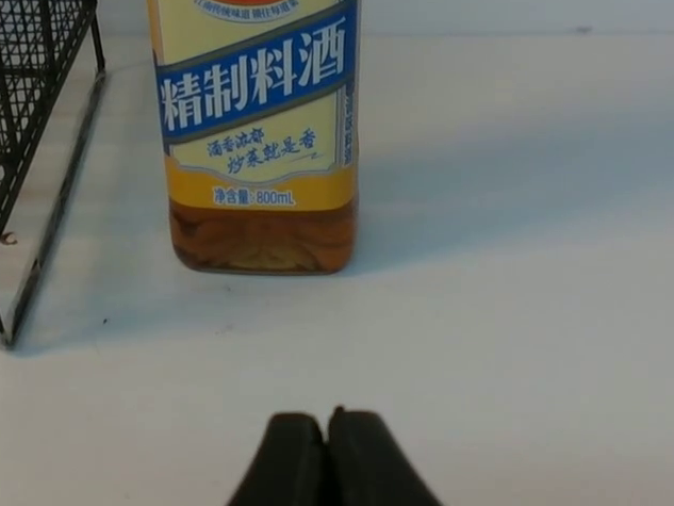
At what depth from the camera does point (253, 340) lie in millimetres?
361

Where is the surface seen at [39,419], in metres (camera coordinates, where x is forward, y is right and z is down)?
(0.328, -0.102, 0.057)

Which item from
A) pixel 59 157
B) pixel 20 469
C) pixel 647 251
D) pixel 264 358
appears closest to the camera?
pixel 20 469

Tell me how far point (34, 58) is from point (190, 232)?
0.14 metres

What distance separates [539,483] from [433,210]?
152 mm

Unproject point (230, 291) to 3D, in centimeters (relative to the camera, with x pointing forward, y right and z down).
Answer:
(38.3, -4.2, 1.5)

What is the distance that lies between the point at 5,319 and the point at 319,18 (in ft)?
0.54

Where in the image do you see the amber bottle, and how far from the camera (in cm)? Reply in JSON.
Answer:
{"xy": [258, 45], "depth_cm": 32.8}

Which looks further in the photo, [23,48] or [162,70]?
[23,48]

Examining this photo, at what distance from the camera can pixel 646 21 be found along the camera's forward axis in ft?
1.89

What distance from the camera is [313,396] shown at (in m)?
0.34

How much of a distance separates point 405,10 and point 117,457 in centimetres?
34.8

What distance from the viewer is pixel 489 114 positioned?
499 mm

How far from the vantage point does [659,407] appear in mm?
338

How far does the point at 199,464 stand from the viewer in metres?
0.31

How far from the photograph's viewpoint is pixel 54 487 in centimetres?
30.4

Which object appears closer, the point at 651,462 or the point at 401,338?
the point at 651,462

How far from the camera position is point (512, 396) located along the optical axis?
13.41 inches
